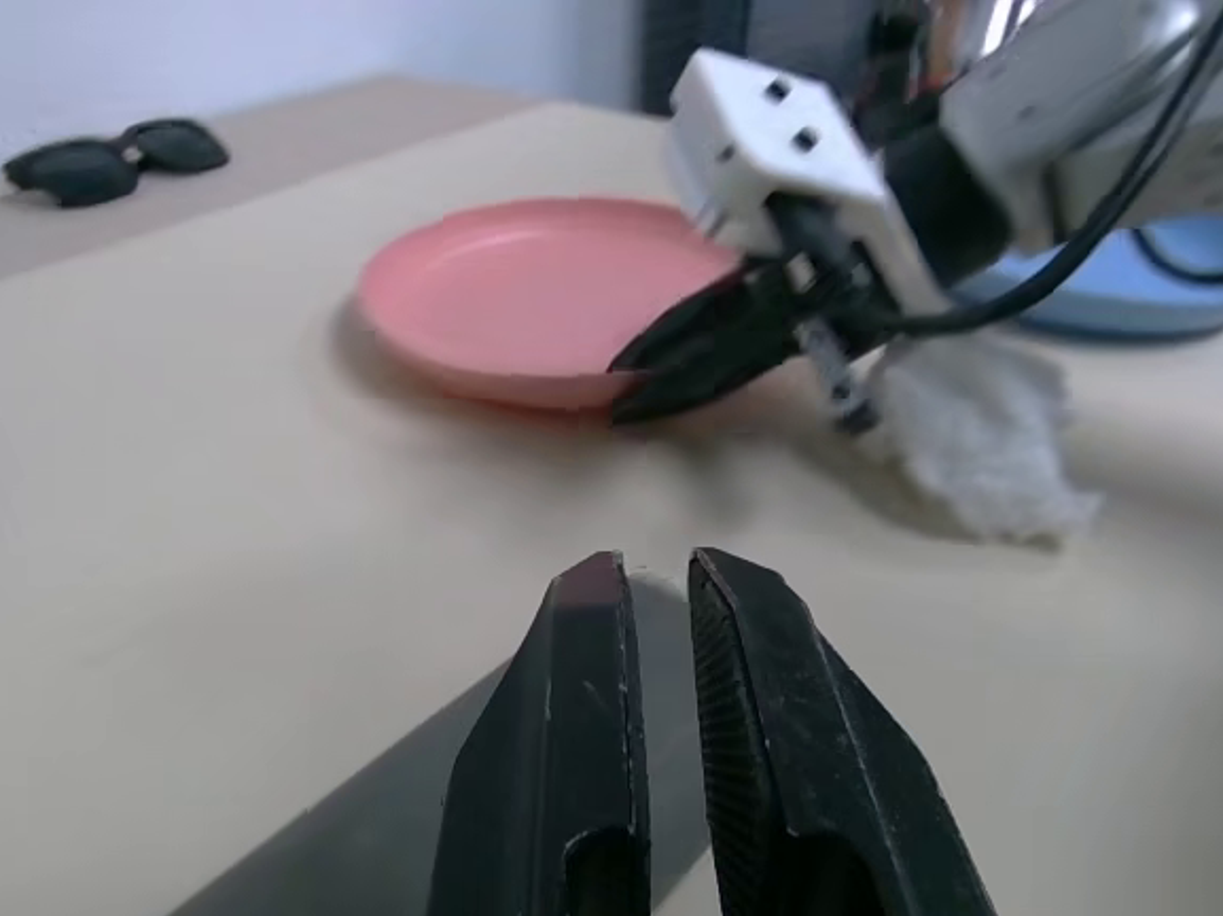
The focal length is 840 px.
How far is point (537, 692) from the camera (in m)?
0.070
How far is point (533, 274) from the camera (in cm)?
40.3
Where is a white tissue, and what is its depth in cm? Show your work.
Position in the image: (971, 406)
Endpoints: (902, 464), (1066, 415)
Size in pixels = sqrt((1066 - 902)^2 + (464 - 415)^2) = 171 px
Real size ≈ 5.2 cm
Depth = focal length * real size / size in pixels = 840 * 5.2 / 171 = 25.5 cm
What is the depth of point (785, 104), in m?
0.222
